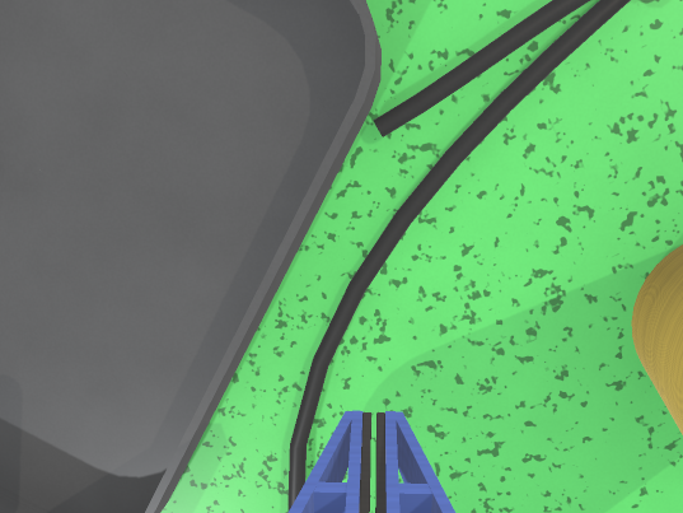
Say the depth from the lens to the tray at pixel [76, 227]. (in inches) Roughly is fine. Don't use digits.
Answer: Seven inches
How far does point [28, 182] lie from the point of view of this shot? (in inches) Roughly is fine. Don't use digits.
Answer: Seven inches
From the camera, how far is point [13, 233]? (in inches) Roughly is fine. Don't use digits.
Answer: Seven inches
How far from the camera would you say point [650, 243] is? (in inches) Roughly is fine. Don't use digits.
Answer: Six inches
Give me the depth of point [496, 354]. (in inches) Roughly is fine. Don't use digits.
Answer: Seven inches
